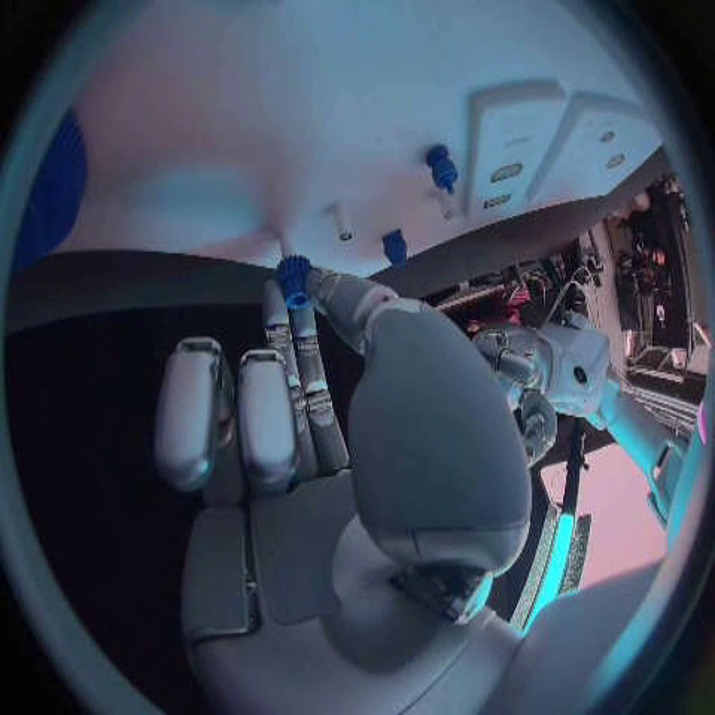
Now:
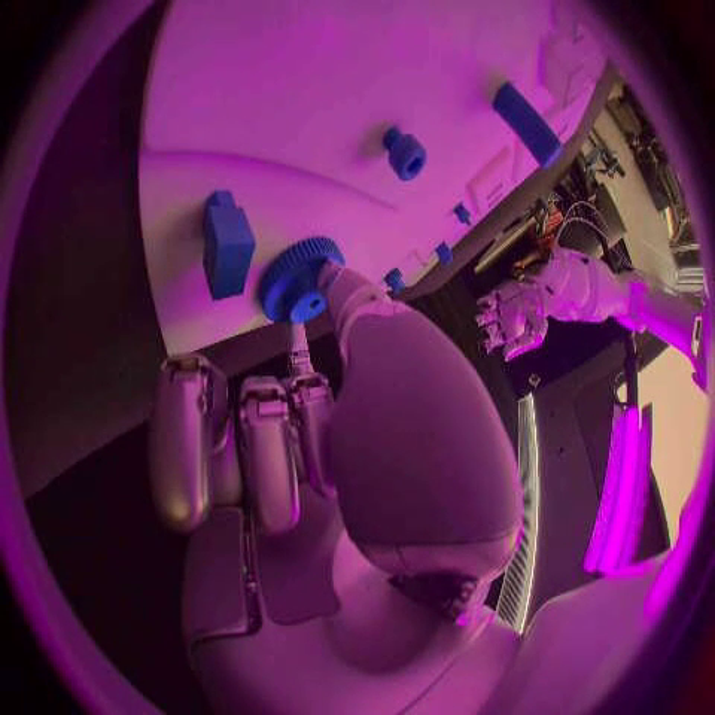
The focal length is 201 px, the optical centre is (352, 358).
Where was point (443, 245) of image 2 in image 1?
[396, 235]
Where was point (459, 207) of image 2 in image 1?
[440, 153]
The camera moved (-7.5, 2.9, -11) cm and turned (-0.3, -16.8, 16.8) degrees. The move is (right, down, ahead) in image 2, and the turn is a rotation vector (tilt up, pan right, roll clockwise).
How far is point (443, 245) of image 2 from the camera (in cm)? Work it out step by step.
In image 1: (396, 235)
Lens distortion: too large to triangulate
Estimated depth ≈ 25.6 cm
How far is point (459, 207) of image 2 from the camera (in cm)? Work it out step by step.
In image 1: (440, 153)
Lens distortion: too large to triangulate
Estimated depth ≈ 17.6 cm
